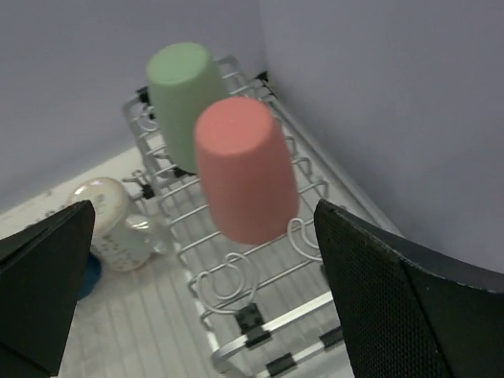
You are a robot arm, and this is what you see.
Operator: To reach the white speckled mug located at 125,233, which is stationary, would the salmon-pink cup located at 245,167 move closer to the camera or farther from the camera?
A: farther
B: closer
Robot: A
Operator: In the picture, would the white speckled mug located at 125,233 be moved right or left to get to the salmon-pink cup located at 245,167?
A: left
B: right
Robot: B
Operator: Assess: is the salmon-pink cup located at 245,167 too wide for a finger spread of 1 inch?
A: Yes
B: No
Robot: A
